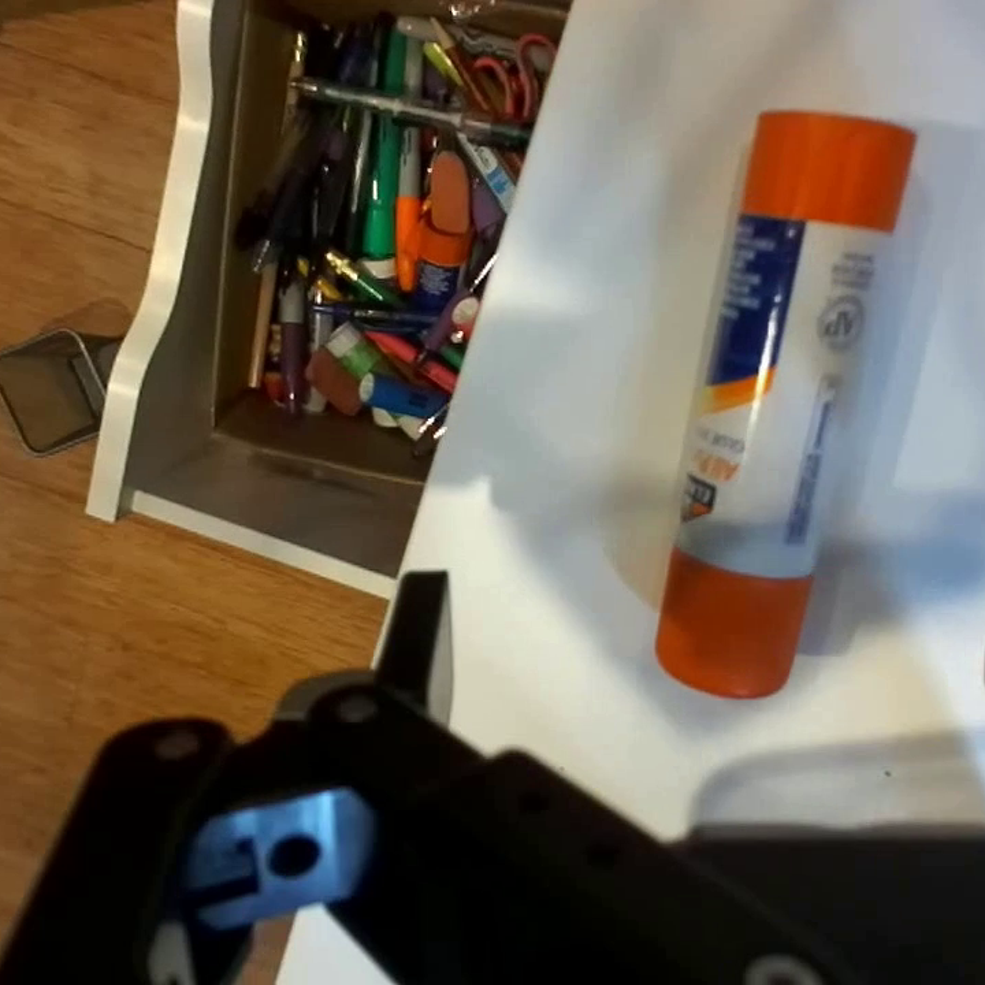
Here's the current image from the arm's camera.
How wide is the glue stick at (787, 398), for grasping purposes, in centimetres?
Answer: Roughly 2.7 centimetres.
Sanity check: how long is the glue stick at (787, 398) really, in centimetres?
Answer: Roughly 10.8 centimetres.
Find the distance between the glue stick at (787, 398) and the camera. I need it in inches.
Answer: Roughly 7.2 inches.
